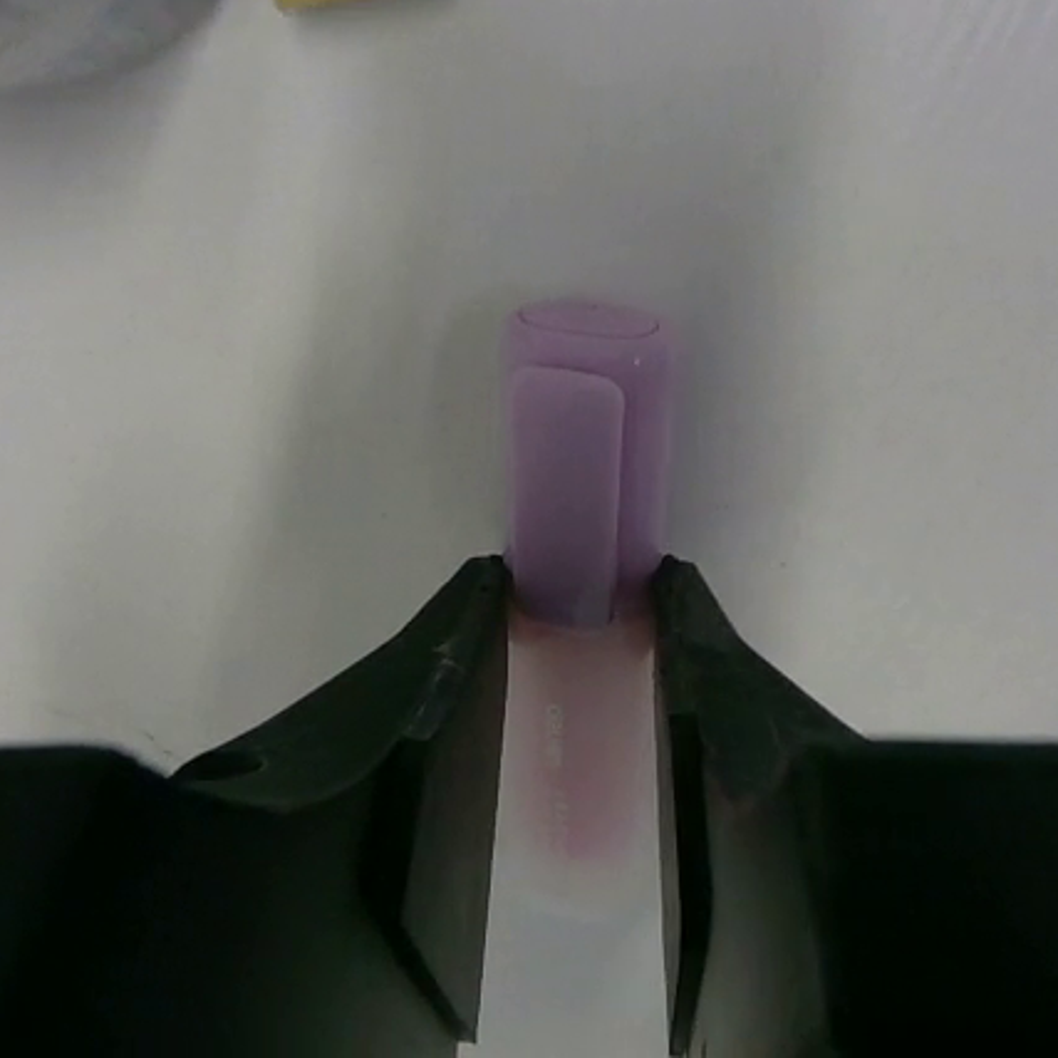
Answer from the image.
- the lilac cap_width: 0.023 m
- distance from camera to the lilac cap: 0.134 m
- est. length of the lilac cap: 0.048 m
